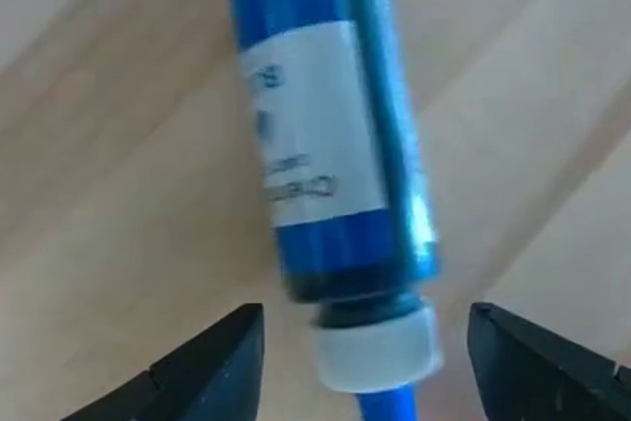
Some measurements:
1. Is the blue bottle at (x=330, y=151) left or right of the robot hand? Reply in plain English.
Aligning the TCP with the blue bottle at (x=330, y=151) requires a shift to the left.
